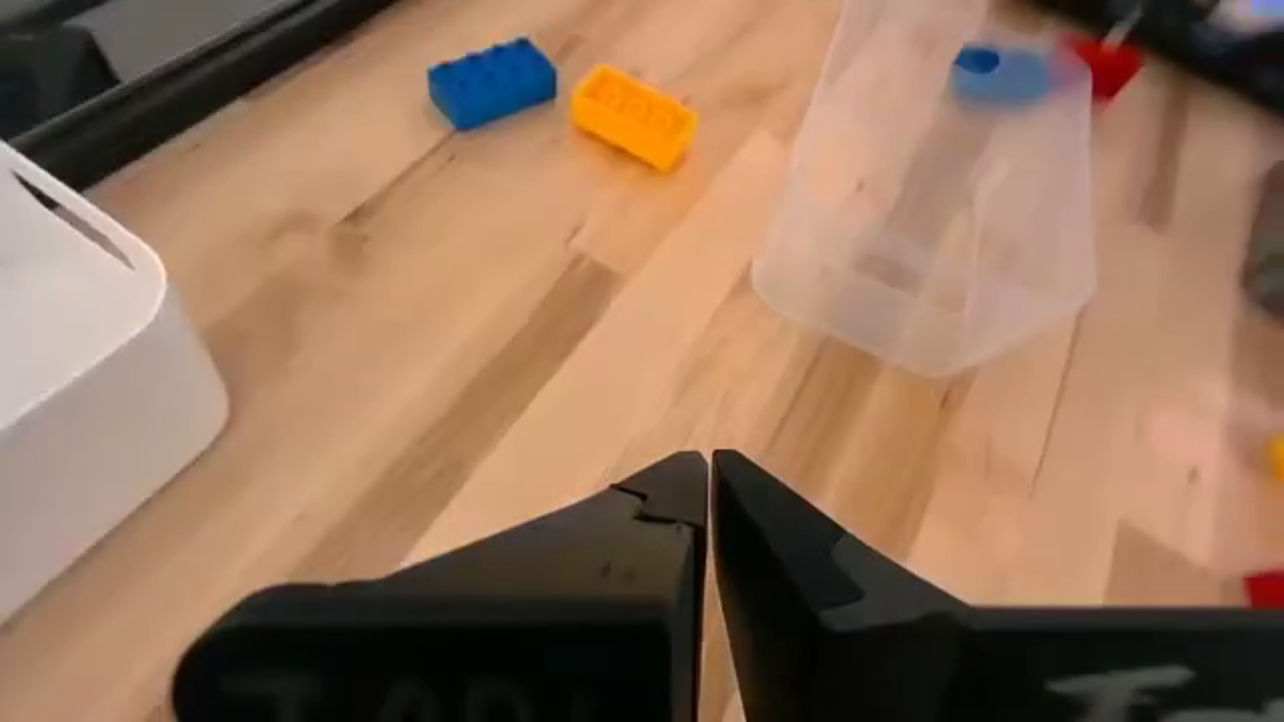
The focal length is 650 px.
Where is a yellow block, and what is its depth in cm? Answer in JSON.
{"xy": [622, 109], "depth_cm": 36.5}
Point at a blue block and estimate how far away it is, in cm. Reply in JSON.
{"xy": [484, 87], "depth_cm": 35.6}
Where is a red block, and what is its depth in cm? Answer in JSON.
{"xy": [1112, 61], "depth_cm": 48.1}
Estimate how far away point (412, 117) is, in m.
0.360
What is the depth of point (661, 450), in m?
0.291
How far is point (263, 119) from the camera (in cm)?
34.0
